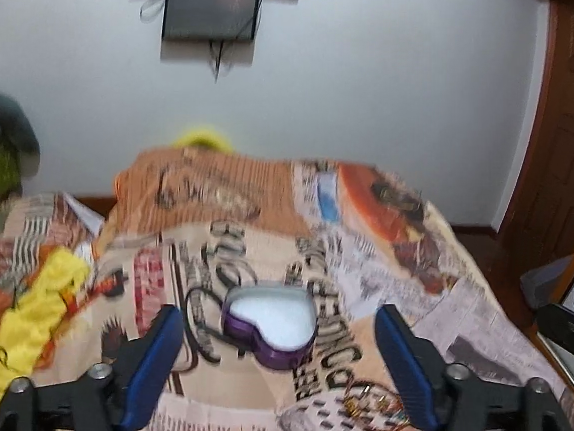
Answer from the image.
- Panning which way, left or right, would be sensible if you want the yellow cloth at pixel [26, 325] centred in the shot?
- left
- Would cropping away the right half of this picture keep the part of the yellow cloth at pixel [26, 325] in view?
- yes
